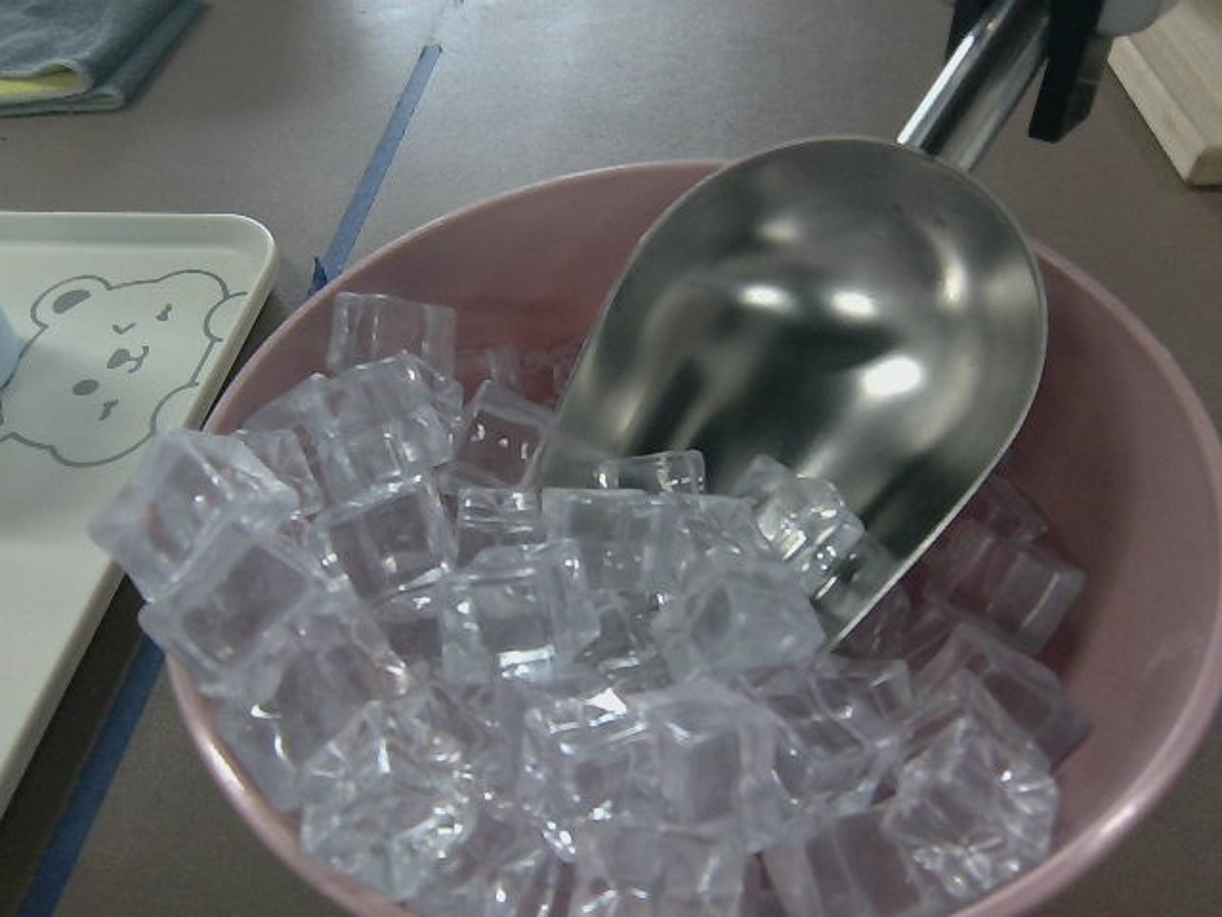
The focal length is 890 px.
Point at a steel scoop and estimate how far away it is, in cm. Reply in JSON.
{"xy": [829, 310], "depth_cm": 20.9}
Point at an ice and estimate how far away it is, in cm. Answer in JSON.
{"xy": [197, 482], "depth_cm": 16.9}
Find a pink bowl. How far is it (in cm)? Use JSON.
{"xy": [1117, 457], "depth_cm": 20.1}
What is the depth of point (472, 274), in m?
0.249
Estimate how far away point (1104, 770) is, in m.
0.159
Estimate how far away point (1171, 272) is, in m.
0.342
